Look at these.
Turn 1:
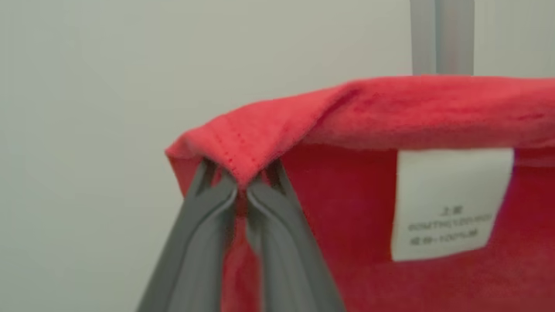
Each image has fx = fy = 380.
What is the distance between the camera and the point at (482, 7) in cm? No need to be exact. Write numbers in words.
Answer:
forty-one centimetres
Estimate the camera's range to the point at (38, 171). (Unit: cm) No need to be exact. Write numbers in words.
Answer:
thirty-four centimetres
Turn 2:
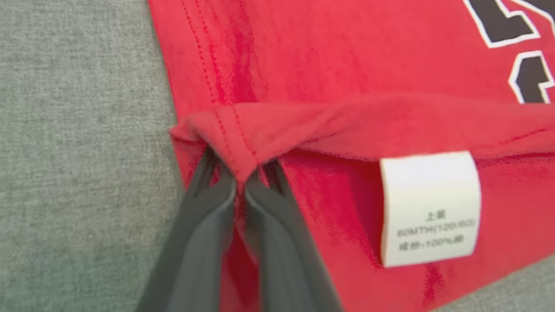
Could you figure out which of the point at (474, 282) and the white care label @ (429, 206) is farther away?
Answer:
the point at (474, 282)
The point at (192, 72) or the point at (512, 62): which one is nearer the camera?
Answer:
the point at (192, 72)
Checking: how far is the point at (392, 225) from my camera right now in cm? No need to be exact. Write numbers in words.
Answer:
eleven centimetres
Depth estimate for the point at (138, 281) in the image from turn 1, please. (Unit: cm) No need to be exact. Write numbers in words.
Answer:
forty-one centimetres
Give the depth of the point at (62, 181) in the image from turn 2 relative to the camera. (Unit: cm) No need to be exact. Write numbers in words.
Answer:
ten centimetres
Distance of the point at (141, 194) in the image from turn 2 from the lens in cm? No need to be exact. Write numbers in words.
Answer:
eleven centimetres
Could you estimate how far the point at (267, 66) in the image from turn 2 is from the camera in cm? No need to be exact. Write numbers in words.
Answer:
thirteen centimetres
